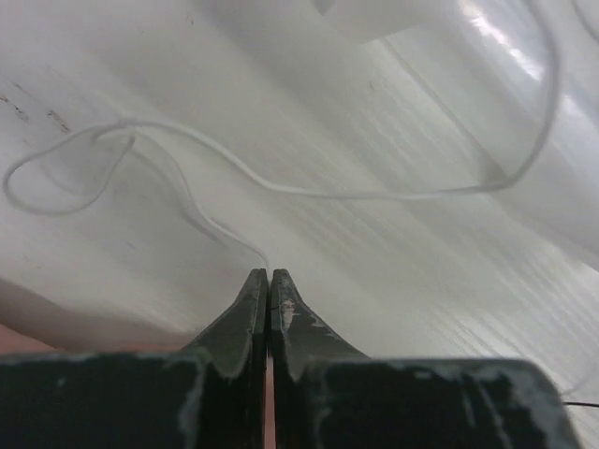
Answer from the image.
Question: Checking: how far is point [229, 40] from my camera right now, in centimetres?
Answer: Close to 14 centimetres.

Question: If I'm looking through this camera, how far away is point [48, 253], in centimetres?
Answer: Looks like 16 centimetres.

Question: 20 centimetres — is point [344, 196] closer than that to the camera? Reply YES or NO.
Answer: YES

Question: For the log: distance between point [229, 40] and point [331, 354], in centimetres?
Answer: It comes to 11 centimetres.

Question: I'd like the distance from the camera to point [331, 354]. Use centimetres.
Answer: I'd say 7 centimetres.

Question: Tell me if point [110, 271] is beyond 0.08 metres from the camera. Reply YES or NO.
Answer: YES

